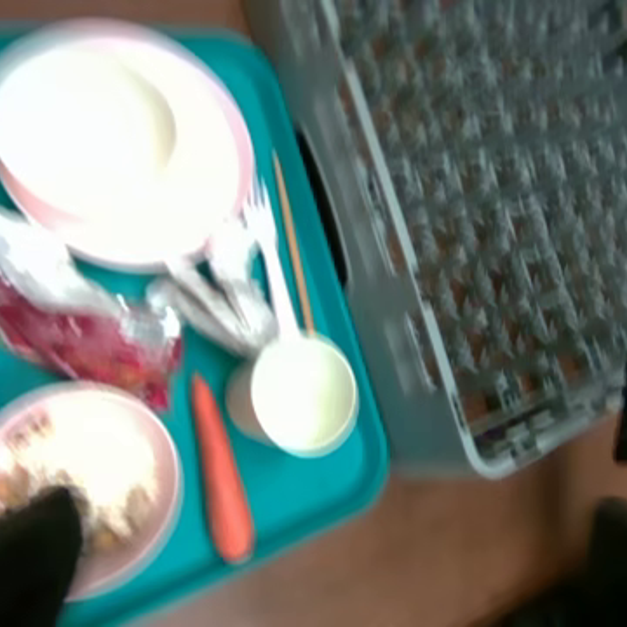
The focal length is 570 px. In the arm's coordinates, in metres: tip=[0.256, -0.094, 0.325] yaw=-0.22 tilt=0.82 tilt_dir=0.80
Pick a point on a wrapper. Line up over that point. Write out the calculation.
Wrapper: pixel (39, 310)
Spot straight below the gripper: (94, 458)
Gap right in the picture ≈ -0.042 m
Gap up in the picture ≈ 0.091 m
Picture right, in the arm's axes = (cos(yaw), sin(yaw)) = (cos(-0.22), sin(-0.22)) = (0.976, -0.218)
Picture up, in the arm's axes = (-sin(yaw), cos(yaw)) = (0.218, 0.976)
Move = gap right × picture right + gap up × picture up = -0.042 × (0.976, -0.218) + 0.091 × (0.218, 0.976) = (-0.021, 0.098) m
New position = tip + move = (0.256, -0.094) + (-0.021, 0.098) = (0.235, 0.004) m
Distance to move = √((-0.021)² + 0.098²) = 0.100 m
Lined up already (within 0.02 m)? 0.100 ≥ 0.02, so no
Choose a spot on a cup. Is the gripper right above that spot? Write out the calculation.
Cup: pixel (293, 389)
Spot straight below the gripper: (94, 458)
Gap right in the picture ≈ 0.113 m
Gap up in the picture ≈ 0.047 m
Picture right, in the arm's axes = (cos(yaw), sin(yaw)) = (cos(-0.22), sin(-0.22)) = (0.976, -0.218)
Picture up, in the arm's axes = (-sin(yaw), cos(yaw)) = (0.218, 0.976)
Move = gap right × picture right + gap up × picture up = 0.113 × (0.976, -0.218) + 0.047 × (0.218, 0.976) = (0.121, 0.021) m
New position = tip + move = (0.256, -0.094) + (0.121, 0.021) = (0.377, -0.073) m
Distance to move = √(0.121² + 0.021²) = 0.123 m
Lined up (within 0.02 m)? 0.123 ≥ 0.02, so no
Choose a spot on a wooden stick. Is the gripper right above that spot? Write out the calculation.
Wooden stick: pixel (286, 208)
Spot straight below the gripper: (94, 458)
Gap right in the picture ≈ 0.134 m
Gap up in the picture ≈ 0.206 m
Picture right, in the arm's axes = (cos(yaw), sin(yaw)) = (cos(-0.22), sin(-0.22)) = (0.976, -0.218)
Picture up, in the arm's axes = (-sin(yaw), cos(yaw)) = (0.218, 0.976)
Move = gap right × picture right + gap up × picture up = 0.134 × (0.976, -0.218) + 0.206 × (0.218, 0.976) = (0.176, 0.172) m
New position = tip + move = (0.256, -0.094) + (0.176, 0.172) = (0.432, 0.078) m
Distance to move = √(0.176² + 0.172²) = 0.246 m
Lined up (within 0.02 m)? 0.246 ≥ 0.02, so no
